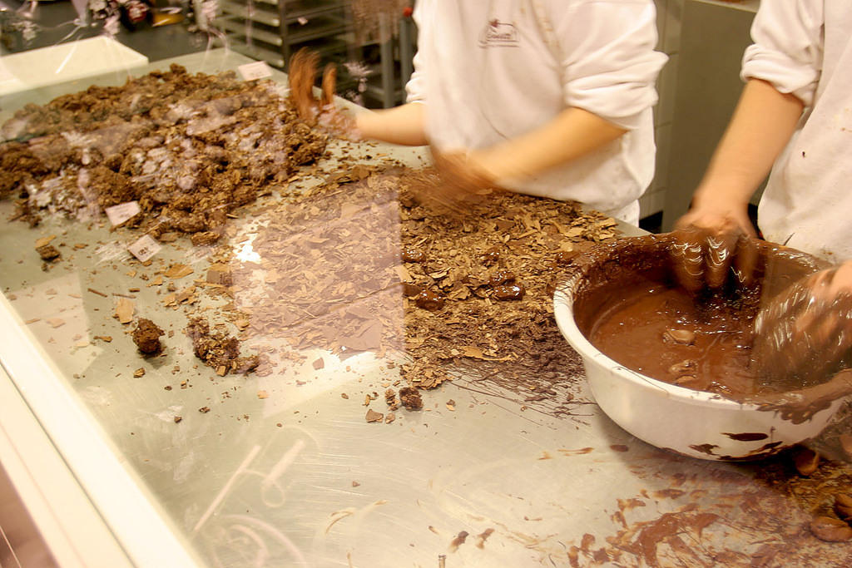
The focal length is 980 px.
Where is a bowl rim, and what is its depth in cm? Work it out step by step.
Location: (640, 378)
Edge pixels: (553, 298), (849, 383)
Size in the image = √((849 - 553)² + (383 - 298)²) = 308 px
Actual size ≈ 38.5 cm
Distance = focal length × actual size / size in the image = 980 × 38.5 / 308 = 122.5 cm
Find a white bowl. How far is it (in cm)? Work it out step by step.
Location: (681, 403)
Edge pixels: (554, 309), (786, 447)
Size in the image = √((786 - 554)² + (447 - 309)²) = 270 px
Actual size ≈ 32.6 cm
Distance = focal length × actual size / size in the image = 980 × 32.6 / 270 = 118.3 cm
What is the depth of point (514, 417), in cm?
135.5
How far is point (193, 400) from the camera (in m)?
1.44
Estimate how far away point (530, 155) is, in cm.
153.3
